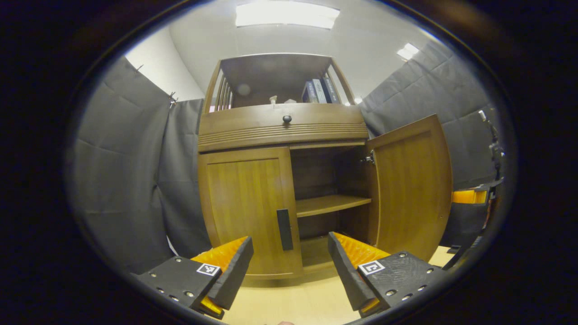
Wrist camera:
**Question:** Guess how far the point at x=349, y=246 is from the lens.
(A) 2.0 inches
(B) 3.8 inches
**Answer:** (B)

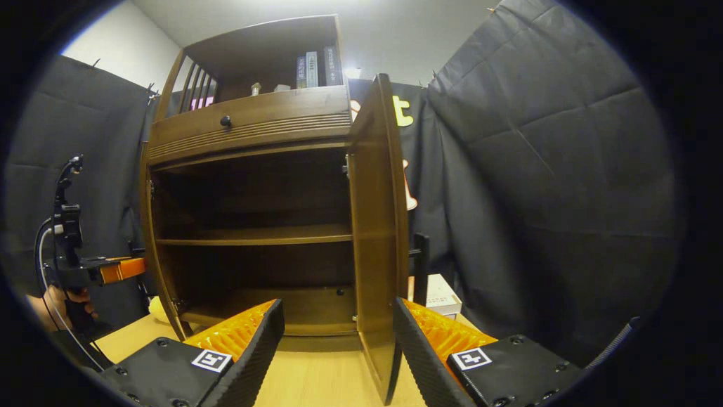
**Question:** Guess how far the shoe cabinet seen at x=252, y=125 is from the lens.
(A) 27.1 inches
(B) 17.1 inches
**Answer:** (B)

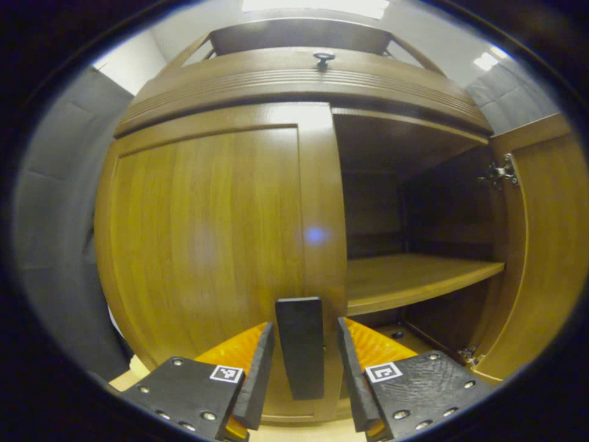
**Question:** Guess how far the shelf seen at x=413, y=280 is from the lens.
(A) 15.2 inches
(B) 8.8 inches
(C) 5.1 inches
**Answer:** (B)

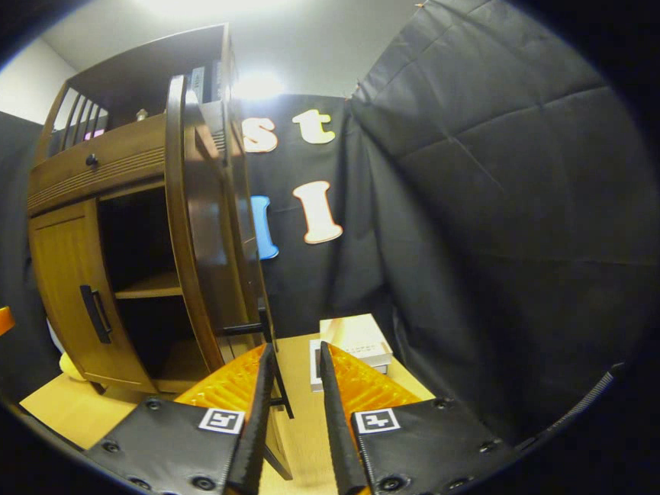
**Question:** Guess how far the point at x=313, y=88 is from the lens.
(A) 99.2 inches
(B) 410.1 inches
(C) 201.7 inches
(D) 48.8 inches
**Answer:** (D)

